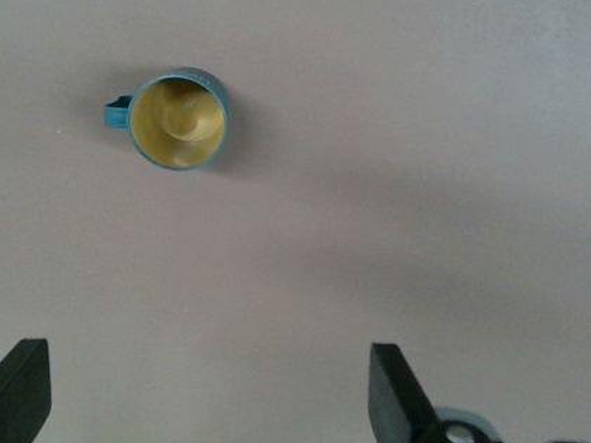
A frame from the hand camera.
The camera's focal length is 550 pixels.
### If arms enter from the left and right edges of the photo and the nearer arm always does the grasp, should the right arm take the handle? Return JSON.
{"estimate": "no"}

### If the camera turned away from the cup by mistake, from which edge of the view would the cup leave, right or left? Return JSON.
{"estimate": "left"}

